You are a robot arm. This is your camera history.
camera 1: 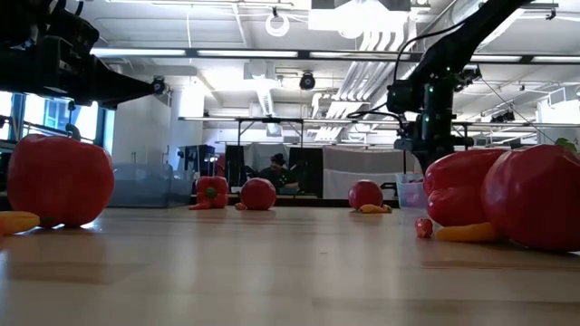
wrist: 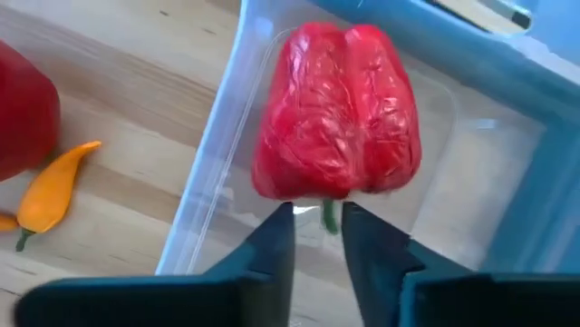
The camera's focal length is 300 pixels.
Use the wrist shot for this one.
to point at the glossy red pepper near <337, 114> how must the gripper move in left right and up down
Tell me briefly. That's 0.3 cm to the right and 3.7 cm up.
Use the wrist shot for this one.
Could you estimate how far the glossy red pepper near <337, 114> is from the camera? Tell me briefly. The depth is 9.5 cm.
